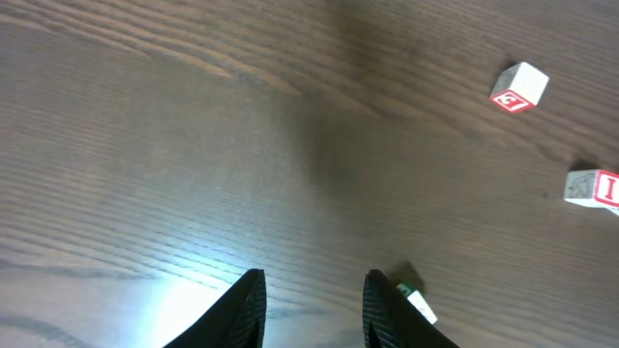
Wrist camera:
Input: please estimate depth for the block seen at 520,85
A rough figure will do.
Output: Approx. 28 cm.
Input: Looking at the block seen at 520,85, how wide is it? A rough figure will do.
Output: Approx. 4 cm.
